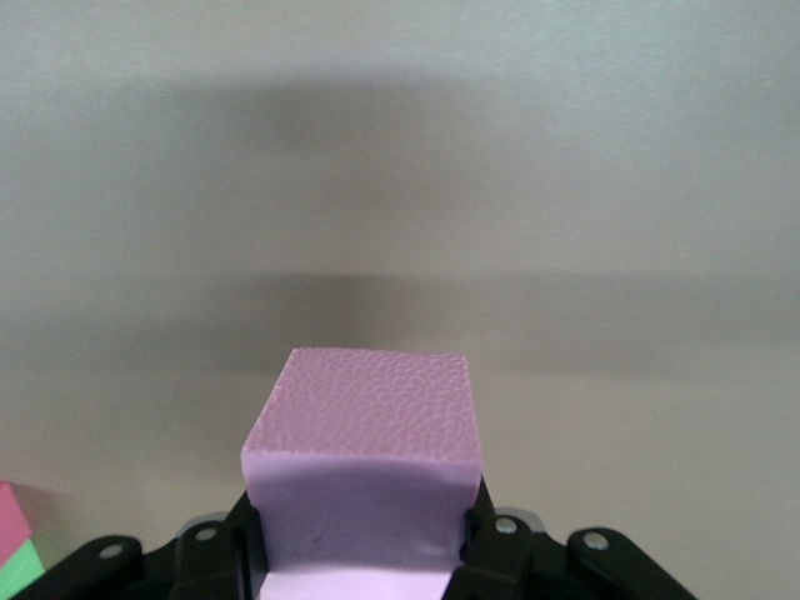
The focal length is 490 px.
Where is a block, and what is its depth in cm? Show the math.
Pixel: (363, 463)
Endpoints: (244, 474), (480, 474)
Span in the image = 480 − 244 = 236 px
True span ≈ 5.9 cm
Depth = focal length × true span / span in the image = 490 × 5.9 / 236 = 12.2 cm
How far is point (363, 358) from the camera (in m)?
0.162
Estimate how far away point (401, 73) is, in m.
0.229
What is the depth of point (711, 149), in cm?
23.3
